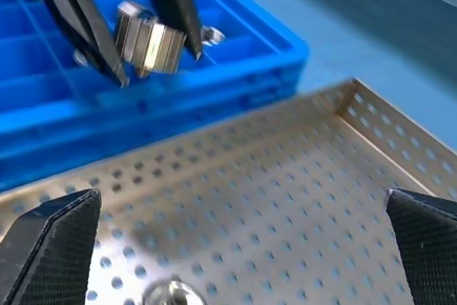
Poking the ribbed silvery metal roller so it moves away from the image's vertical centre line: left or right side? Right.
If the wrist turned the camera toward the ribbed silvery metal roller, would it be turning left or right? Left.
